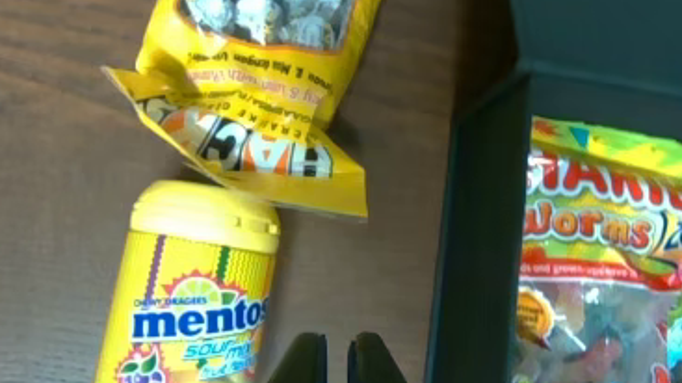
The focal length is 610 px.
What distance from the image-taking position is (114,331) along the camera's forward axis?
0.688 feet

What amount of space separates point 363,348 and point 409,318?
0.189m

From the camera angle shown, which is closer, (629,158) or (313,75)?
(313,75)

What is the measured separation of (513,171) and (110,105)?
176 millimetres

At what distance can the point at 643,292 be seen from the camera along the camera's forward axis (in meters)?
0.249

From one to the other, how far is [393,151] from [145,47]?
11.8 centimetres

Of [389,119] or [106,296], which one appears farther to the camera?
[389,119]

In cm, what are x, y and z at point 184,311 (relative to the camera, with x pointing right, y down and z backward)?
(-5.3, 4.0, -20.5)

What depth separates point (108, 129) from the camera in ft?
0.872

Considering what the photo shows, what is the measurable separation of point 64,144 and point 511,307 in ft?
0.647

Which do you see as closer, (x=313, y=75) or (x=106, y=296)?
(x=313, y=75)

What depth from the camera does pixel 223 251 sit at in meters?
0.210

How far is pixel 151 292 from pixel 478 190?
0.129 m

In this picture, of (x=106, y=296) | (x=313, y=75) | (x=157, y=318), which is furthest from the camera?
(x=106, y=296)

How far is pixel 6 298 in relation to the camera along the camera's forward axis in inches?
9.95

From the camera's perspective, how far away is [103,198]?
26.2cm

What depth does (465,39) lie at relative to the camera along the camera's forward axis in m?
0.290

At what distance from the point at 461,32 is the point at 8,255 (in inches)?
8.99

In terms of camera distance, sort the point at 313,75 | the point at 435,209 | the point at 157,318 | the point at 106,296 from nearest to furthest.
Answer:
the point at 157,318 < the point at 313,75 < the point at 106,296 < the point at 435,209

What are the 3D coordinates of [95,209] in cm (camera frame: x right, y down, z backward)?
(-10.7, 0.7, -26.1)

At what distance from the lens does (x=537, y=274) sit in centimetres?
25.3

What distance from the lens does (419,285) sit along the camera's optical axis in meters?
0.274

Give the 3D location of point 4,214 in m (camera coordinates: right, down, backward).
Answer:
(-0.144, 0.010, -0.256)
